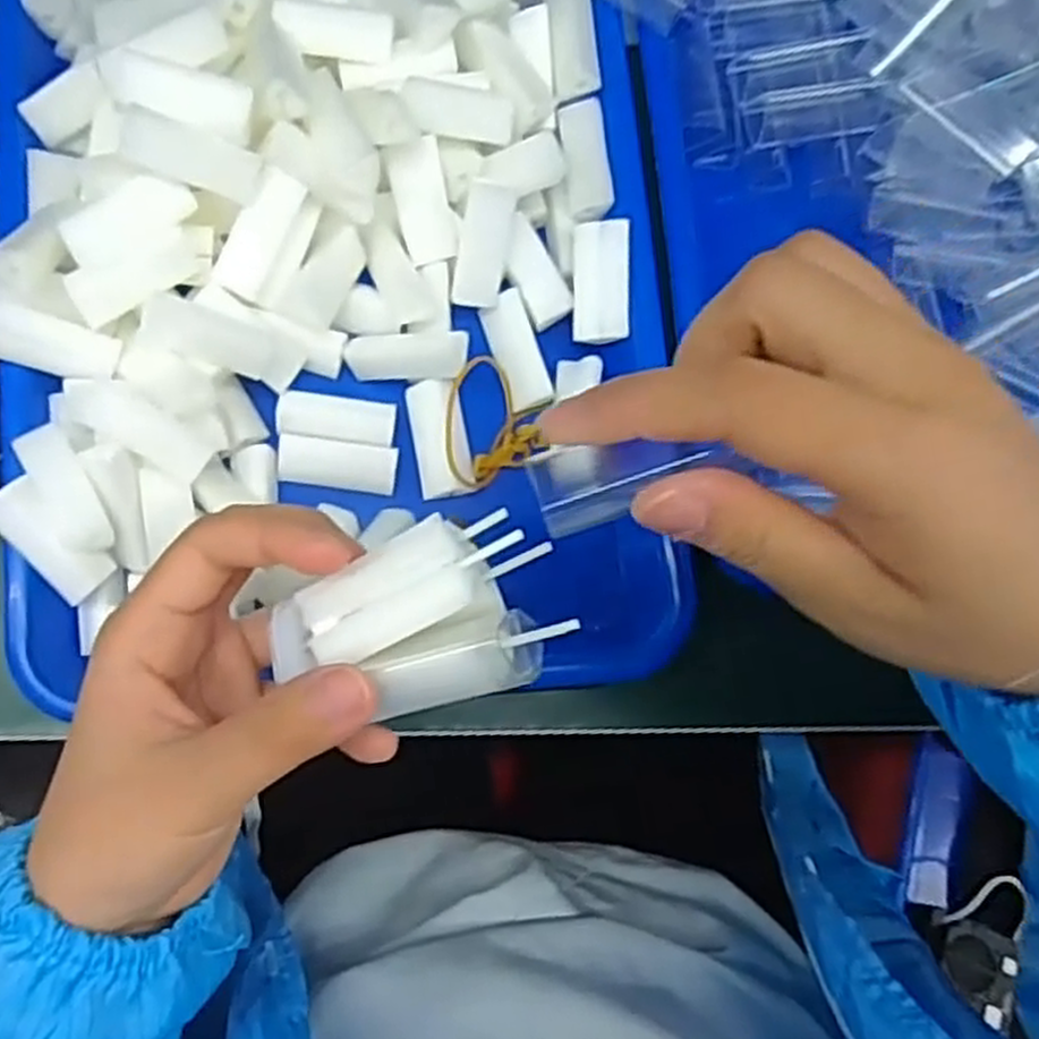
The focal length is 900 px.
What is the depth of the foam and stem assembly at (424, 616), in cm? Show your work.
Endpoints: (268, 643), (552, 549)
Actual size ≈ 7.6 cm
Size in pixels = √((552 − 268)² + (643 − 549)²) = 299 px
Depth = focal length × actual size ÷ size in pixels = 900 × 7.6 ÷ 299 = 22.9 cm
